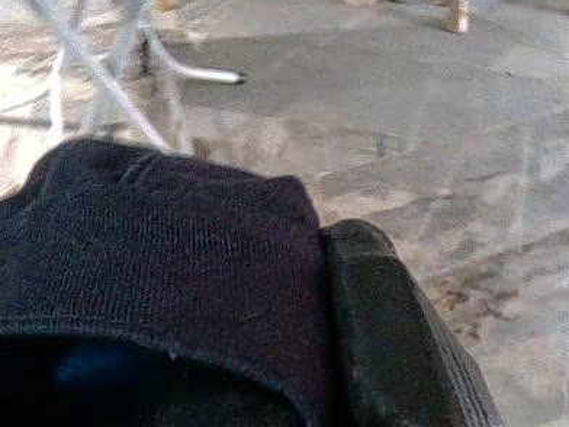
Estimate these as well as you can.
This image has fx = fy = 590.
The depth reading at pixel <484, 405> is 60 mm.
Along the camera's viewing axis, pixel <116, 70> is 843 mm out.
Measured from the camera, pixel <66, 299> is 63 mm away.
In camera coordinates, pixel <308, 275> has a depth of 73 mm.
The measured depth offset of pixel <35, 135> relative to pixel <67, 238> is 1168 mm.
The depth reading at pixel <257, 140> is 1284 mm.
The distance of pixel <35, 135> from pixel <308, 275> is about 1290 mm.
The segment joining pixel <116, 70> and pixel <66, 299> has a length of 836 mm.
